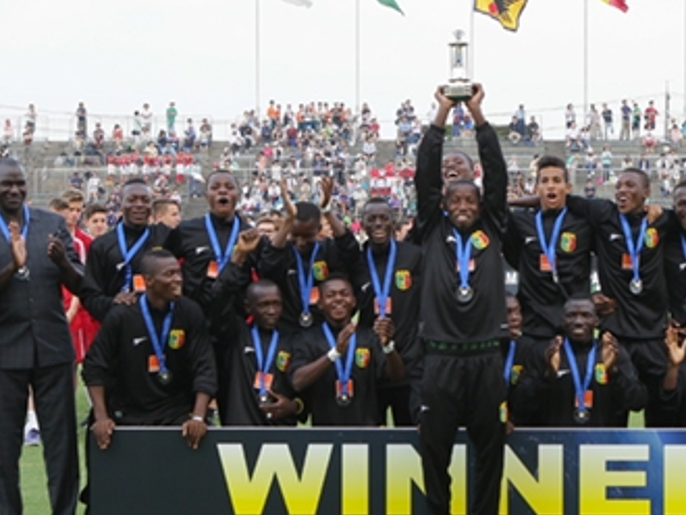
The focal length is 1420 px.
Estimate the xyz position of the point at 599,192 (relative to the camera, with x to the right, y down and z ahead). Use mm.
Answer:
(8409, -2144, 46119)

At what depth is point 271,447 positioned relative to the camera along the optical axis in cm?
851

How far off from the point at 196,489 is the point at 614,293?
10.1ft

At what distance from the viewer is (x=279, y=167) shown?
4783 cm

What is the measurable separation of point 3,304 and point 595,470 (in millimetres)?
3799

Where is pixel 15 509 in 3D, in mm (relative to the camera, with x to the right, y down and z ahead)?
(-2058, 1590, 9024)

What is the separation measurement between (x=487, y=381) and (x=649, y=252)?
78.9 inches

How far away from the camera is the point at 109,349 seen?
29.0ft

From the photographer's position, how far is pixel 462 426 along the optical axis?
841 cm

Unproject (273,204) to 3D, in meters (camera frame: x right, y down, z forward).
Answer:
(-2.18, -1.66, 44.52)

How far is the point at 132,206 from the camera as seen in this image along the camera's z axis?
9.46 meters

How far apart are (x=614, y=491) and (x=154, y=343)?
2.95 metres

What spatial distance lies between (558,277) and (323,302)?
1558mm

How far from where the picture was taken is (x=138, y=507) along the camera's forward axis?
339 inches

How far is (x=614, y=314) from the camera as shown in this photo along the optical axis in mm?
9459

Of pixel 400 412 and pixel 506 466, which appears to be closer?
pixel 506 466

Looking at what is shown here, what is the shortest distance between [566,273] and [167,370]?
266 cm

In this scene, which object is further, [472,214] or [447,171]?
[447,171]

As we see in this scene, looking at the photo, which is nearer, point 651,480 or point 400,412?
point 651,480

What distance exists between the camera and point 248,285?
954 centimetres

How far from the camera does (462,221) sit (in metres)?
8.19
